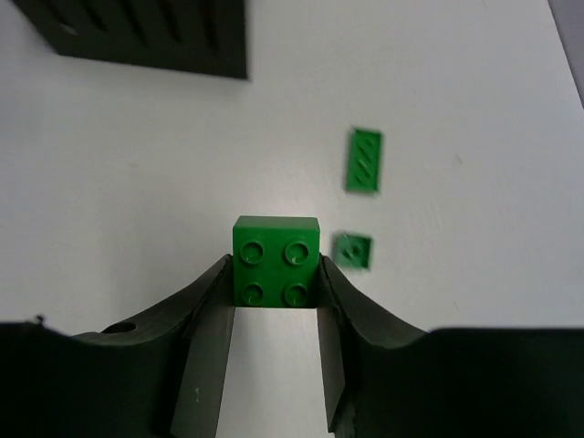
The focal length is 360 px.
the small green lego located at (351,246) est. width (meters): 0.03
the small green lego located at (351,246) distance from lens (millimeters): 334
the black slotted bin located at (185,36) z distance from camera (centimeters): 30
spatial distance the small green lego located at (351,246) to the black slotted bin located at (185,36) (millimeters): 233
